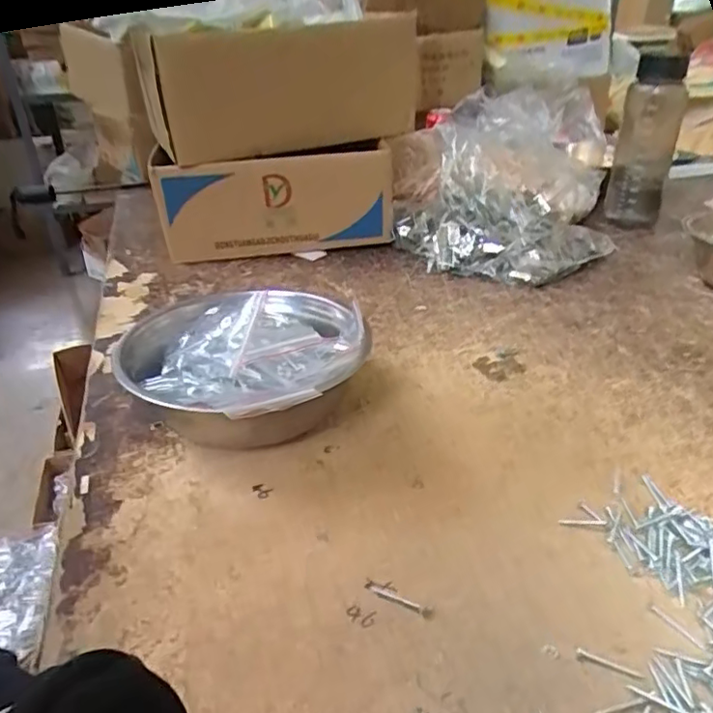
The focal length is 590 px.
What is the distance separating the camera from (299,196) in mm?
805

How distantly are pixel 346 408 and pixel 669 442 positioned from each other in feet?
0.85

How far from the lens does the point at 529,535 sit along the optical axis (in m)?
0.39

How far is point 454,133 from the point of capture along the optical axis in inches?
30.35

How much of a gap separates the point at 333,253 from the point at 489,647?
2.031 feet

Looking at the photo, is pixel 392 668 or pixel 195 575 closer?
pixel 392 668

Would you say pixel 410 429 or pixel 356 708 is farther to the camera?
pixel 410 429

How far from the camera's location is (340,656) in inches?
12.39

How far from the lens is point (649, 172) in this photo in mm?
900

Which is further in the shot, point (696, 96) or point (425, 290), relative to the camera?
point (696, 96)

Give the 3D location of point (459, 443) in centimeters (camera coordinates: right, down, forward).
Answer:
(8.2, 6.9, 46.5)

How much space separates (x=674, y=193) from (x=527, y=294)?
1.863ft

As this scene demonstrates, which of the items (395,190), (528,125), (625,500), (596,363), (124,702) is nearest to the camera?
(124,702)

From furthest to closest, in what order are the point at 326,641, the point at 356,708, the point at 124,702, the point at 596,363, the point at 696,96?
the point at 696,96
the point at 596,363
the point at 326,641
the point at 356,708
the point at 124,702

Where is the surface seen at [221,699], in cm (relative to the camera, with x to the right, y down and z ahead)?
(-6.8, 17.3, 29.5)

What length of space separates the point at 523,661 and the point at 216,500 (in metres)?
0.22

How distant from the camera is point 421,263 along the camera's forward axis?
0.81m

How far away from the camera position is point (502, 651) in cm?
31.7

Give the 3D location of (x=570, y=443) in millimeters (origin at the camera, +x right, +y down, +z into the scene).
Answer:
(169, 69, 464)

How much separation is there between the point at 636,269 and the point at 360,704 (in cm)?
68.1

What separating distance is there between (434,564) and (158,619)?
164 mm

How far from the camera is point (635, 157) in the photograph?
0.89 meters

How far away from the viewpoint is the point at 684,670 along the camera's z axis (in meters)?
0.30
